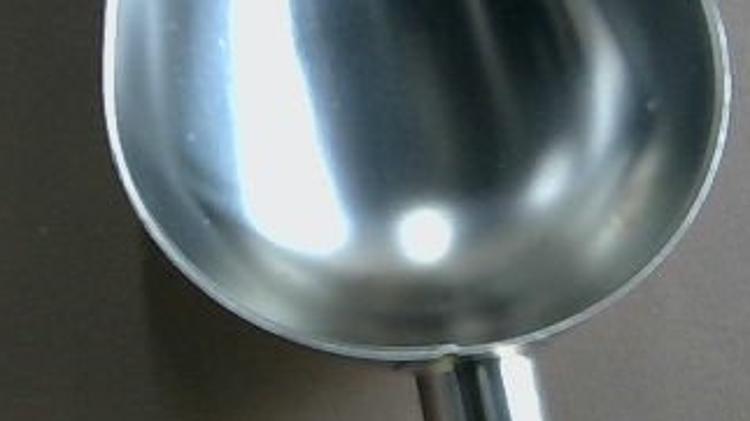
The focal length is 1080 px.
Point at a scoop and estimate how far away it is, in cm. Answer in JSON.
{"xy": [413, 63], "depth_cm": 19.5}
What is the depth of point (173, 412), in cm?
20.2
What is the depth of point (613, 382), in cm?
20.3
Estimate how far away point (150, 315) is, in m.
0.205
